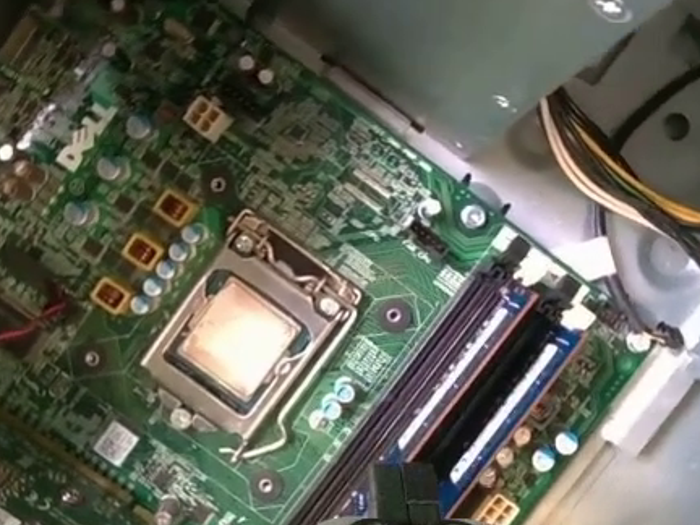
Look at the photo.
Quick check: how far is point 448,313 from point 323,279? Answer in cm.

4.4 cm

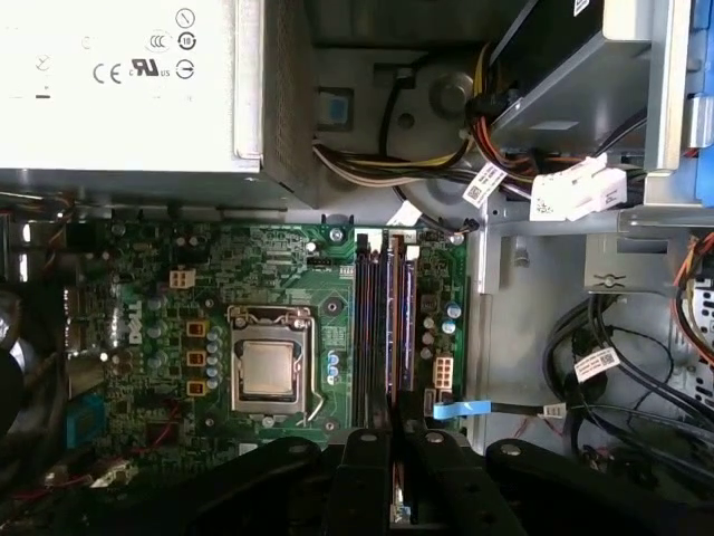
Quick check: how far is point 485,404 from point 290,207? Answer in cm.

16.3 cm

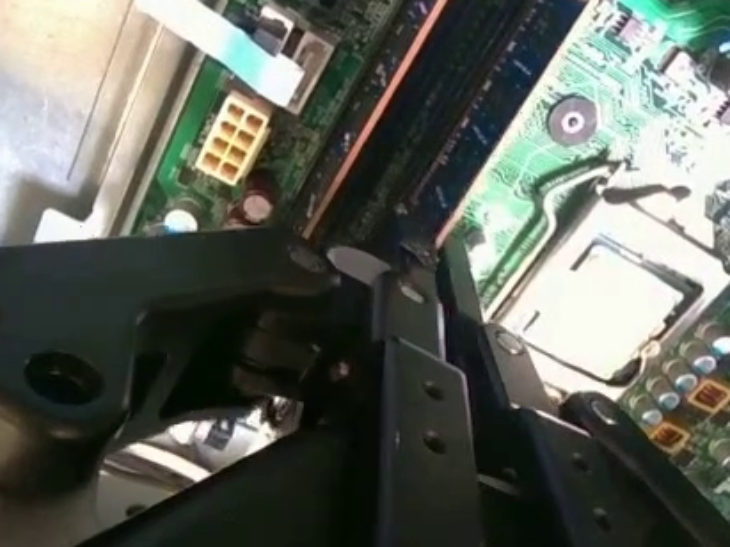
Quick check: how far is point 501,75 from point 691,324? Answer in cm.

9.4 cm

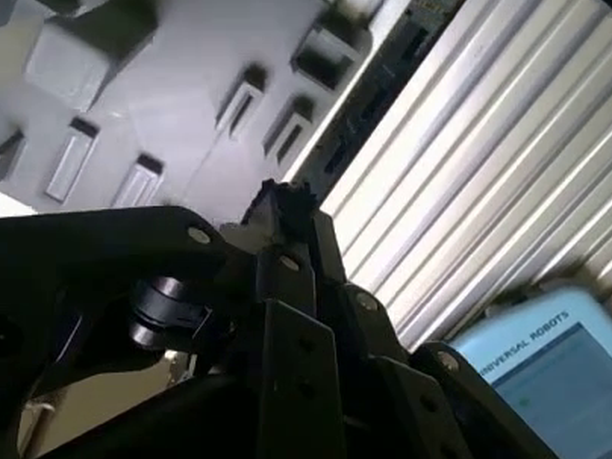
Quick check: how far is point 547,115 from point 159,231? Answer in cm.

36.0 cm

